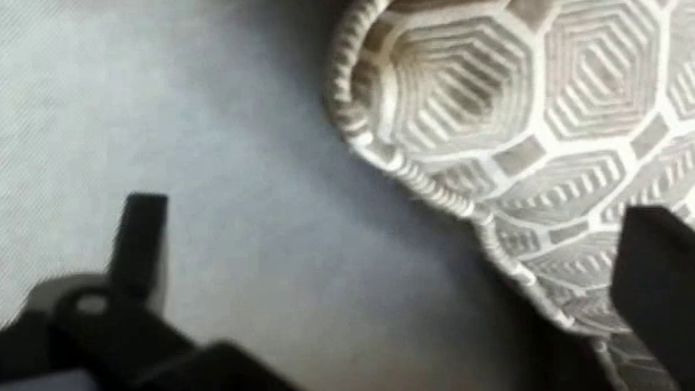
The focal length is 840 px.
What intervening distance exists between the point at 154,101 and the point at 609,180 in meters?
0.145

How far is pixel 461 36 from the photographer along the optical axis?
9.28 inches

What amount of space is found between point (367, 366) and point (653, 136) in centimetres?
17.4

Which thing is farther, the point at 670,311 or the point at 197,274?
the point at 197,274

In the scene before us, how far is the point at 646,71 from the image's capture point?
260mm

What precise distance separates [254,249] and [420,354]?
13.3 centimetres

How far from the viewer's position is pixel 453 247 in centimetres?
43.2

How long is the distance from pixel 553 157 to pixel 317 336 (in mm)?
145

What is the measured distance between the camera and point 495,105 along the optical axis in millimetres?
239

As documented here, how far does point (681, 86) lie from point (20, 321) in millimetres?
219

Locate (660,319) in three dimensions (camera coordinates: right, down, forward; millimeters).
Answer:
(52, 21, 154)

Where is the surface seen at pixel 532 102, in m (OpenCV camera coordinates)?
(0.050, -0.026, 0.243)

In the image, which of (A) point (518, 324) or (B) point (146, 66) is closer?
(B) point (146, 66)

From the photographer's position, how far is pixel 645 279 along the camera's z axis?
159mm

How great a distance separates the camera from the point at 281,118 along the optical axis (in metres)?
0.324

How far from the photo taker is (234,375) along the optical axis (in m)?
0.094

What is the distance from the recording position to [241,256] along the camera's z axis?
31.7cm

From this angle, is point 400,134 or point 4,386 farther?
point 400,134

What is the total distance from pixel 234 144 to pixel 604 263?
13.1 centimetres

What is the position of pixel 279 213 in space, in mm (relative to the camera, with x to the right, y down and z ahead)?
(-27, 7, 330)

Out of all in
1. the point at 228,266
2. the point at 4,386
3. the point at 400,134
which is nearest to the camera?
the point at 4,386

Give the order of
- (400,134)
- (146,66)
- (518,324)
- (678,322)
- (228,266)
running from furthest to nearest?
(518,324) > (228,266) > (146,66) > (400,134) > (678,322)

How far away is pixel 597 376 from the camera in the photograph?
50.7cm
